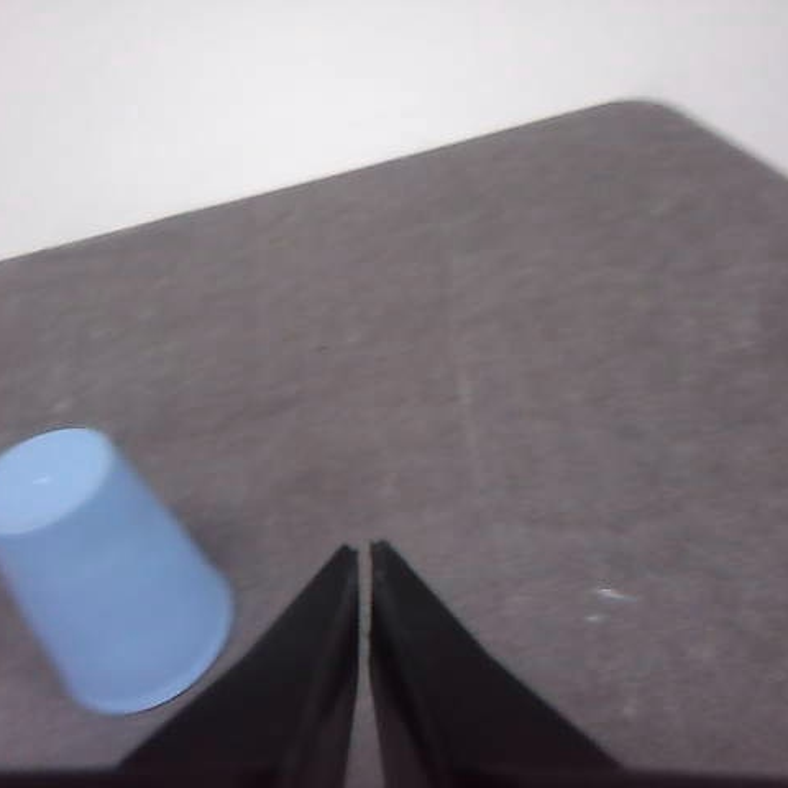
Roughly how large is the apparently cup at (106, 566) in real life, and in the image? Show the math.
True size: about 12.8 cm
Endpoints: (31, 439), (180, 692)
Size in pixels = sqrt((180 - 31)^2 + (692 - 439)^2) = 294 px
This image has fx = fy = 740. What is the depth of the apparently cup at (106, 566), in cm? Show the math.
Distance = focal length * true size / size in pixels = 740 * 12.8 / 294 = 32.2 cm
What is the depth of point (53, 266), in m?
0.700
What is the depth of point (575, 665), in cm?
30.2
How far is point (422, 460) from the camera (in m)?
0.407
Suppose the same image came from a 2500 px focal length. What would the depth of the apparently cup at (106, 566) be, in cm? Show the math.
Distance = focal length * true size / size in pixels = 2500 * 12.8 / 294 = 108.8 cm
